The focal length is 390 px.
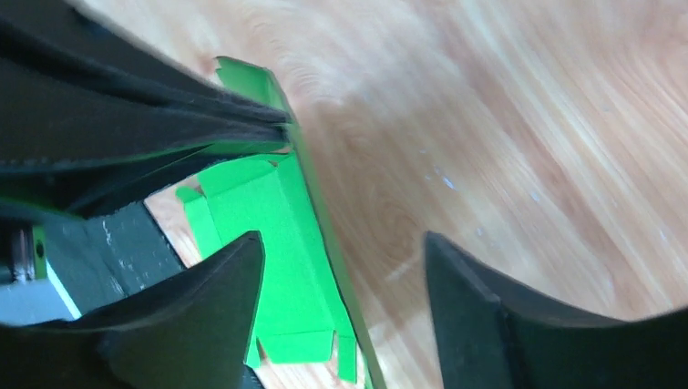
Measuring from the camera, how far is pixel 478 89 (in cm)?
24.7

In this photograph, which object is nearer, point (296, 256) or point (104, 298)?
point (296, 256)

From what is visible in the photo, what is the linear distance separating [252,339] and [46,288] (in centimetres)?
21.2

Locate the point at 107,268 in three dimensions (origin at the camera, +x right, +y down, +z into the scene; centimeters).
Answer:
(-20.7, 6.4, 33.8)

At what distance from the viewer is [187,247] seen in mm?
319

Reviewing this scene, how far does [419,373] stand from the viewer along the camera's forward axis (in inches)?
11.02

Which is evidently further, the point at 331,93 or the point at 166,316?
the point at 331,93

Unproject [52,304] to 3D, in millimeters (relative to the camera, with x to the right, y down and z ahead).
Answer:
(-272, 103, 359)

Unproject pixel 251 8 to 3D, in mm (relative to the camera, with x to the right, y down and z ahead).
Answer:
(-66, -134, 279)

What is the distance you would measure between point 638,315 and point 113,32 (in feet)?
0.987

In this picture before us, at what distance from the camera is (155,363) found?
2.62 inches

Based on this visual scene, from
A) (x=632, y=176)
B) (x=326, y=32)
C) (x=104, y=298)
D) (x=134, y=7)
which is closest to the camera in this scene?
(x=632, y=176)

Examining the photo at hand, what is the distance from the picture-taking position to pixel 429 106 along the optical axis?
0.839 feet

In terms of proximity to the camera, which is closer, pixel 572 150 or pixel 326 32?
pixel 572 150

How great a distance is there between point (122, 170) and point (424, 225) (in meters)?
0.192

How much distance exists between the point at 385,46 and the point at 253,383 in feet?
0.909

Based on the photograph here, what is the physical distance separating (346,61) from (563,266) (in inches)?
7.65

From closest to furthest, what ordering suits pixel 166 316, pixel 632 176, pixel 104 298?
1. pixel 166 316
2. pixel 632 176
3. pixel 104 298

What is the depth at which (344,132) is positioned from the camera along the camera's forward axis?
10.74 inches

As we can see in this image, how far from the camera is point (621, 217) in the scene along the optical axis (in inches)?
9.22

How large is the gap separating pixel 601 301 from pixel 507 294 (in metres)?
0.207

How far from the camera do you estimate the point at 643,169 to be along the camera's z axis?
0.749 feet

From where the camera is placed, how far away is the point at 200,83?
0.121m
